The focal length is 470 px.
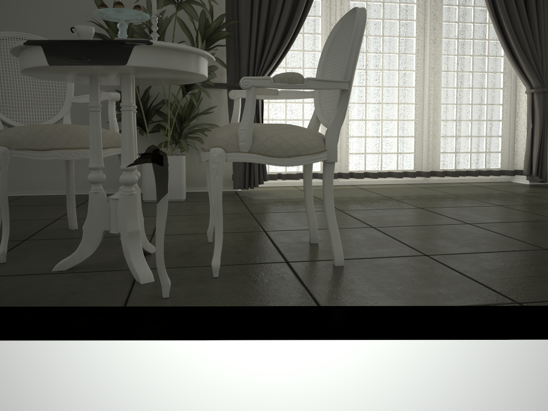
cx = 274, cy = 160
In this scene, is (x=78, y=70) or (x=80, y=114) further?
(x=80, y=114)

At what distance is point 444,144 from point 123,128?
357cm

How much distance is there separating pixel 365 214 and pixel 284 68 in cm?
177

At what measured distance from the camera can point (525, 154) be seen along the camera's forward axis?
4598mm

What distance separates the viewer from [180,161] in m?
3.67

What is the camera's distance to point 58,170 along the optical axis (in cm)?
408

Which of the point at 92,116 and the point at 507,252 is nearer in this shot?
the point at 92,116

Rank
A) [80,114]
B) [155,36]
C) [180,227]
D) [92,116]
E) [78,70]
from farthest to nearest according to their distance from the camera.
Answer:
[80,114], [180,227], [155,36], [92,116], [78,70]

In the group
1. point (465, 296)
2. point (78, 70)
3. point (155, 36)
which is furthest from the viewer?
point (155, 36)

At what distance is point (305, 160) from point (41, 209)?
2.32m

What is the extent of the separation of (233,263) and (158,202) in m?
0.54

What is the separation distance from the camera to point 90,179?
1.81 metres

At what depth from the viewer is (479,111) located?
4599 millimetres

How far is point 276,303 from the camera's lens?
1.46 metres

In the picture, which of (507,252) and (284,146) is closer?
(284,146)

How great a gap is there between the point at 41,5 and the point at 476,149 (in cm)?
416

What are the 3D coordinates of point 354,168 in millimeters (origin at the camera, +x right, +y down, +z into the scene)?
(763, 76, 4474)

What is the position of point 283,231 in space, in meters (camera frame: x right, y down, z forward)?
(0.05, 0.38, 2.54)

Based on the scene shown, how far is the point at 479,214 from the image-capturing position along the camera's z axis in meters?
3.06

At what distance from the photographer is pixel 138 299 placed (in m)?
1.50

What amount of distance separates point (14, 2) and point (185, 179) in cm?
205

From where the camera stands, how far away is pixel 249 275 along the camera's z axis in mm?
1758

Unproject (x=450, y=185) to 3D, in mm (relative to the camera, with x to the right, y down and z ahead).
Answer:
(1778, 247, 4750)
